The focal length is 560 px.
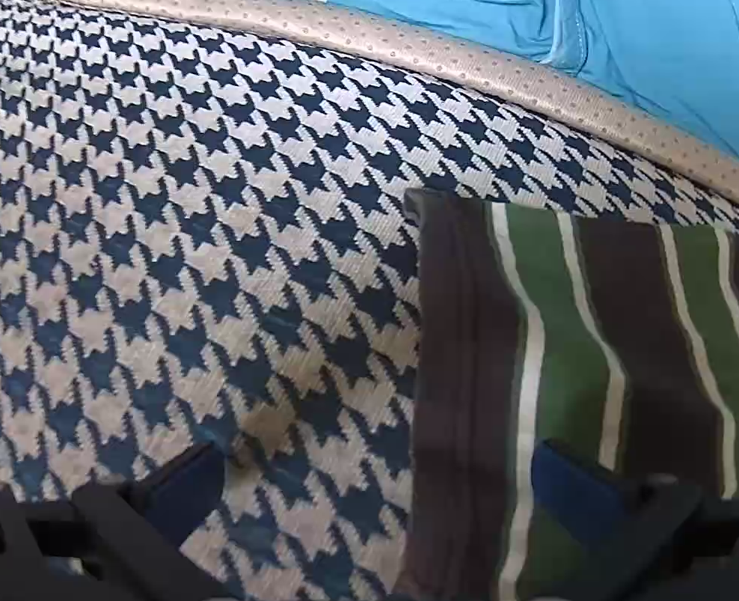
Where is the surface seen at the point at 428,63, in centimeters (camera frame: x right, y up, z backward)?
(3.1, 12.6, -27.6)

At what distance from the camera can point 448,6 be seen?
0.281 m

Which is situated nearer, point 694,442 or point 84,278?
point 694,442

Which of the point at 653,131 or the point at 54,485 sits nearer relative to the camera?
the point at 54,485

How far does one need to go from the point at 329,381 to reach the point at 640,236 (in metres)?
0.146

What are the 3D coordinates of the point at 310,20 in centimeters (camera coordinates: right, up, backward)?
(-3.4, 15.7, -28.5)

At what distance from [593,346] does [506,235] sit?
0.056m

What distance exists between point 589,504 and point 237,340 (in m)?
0.123

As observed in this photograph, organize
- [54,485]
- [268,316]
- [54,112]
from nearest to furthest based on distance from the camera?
[54,485], [268,316], [54,112]

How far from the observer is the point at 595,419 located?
169 millimetres

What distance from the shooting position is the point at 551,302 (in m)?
0.195

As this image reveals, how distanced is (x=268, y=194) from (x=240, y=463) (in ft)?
0.354

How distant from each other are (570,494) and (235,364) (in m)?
0.112

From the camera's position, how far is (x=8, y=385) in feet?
0.544

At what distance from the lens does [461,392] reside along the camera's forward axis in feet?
0.579

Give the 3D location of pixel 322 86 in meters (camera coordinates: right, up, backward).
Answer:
(-0.023, 0.106, -0.261)

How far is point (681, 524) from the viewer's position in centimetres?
7.3

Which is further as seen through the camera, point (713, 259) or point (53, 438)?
point (713, 259)

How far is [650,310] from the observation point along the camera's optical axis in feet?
0.652

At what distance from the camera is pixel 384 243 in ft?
0.688

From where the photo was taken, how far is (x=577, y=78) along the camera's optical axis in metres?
0.271

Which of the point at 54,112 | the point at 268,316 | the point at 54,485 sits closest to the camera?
the point at 54,485

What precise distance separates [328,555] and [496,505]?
0.172 ft
